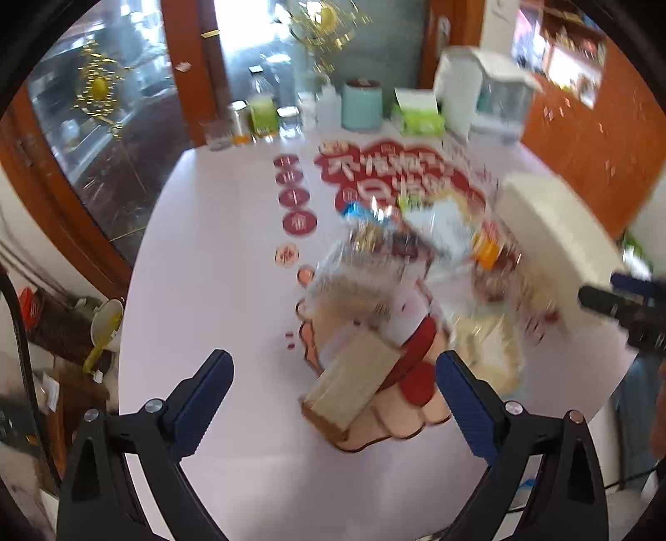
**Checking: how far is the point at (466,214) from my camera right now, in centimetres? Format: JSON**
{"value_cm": 37.0}

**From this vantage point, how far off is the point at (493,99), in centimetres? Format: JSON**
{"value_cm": 44.8}

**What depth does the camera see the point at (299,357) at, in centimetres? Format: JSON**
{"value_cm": 28.6}

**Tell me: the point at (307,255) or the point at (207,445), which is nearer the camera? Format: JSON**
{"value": "point at (207,445)"}

